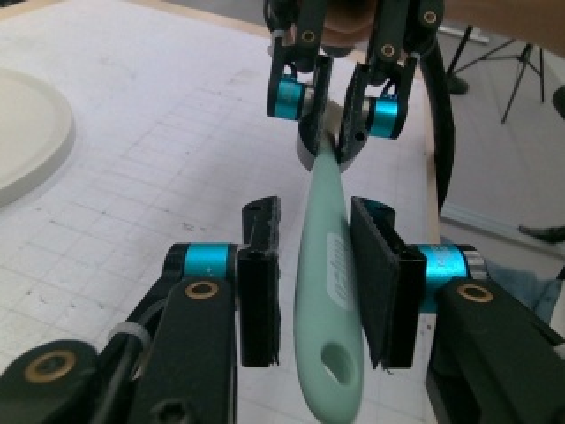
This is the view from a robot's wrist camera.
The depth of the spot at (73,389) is 4.8 cm.
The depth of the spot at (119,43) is 44.5 cm.
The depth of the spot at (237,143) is 33.3 cm.
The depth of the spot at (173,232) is 24.7 cm.
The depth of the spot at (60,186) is 26.1 cm.
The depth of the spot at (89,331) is 19.1 cm.
